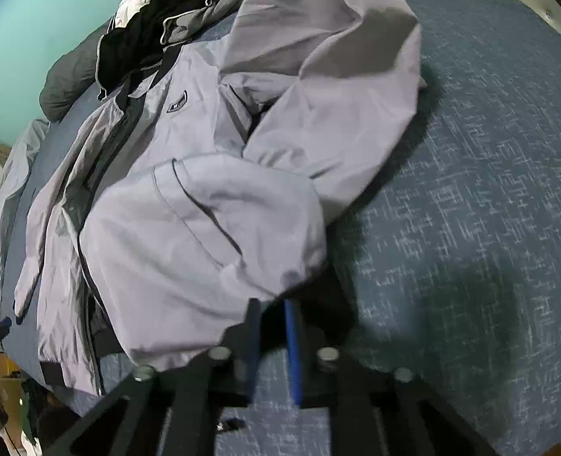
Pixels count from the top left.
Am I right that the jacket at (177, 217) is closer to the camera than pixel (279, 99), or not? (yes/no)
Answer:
Yes
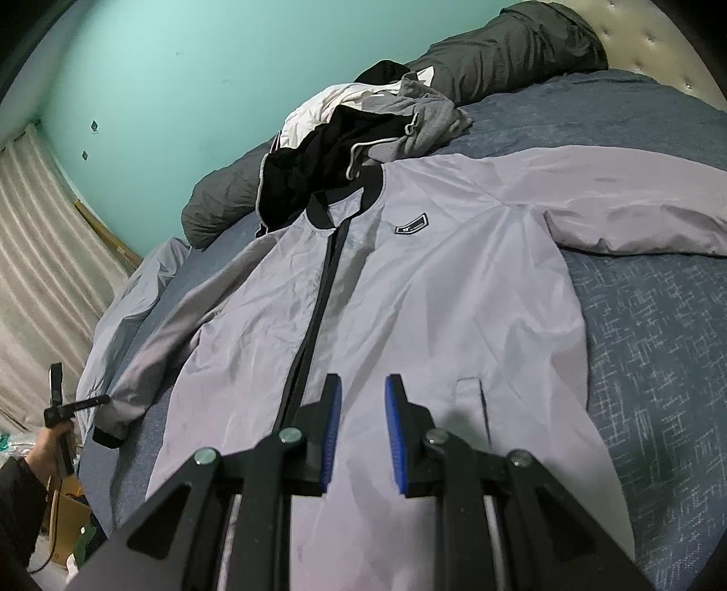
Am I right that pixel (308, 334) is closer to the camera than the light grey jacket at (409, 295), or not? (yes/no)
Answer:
No
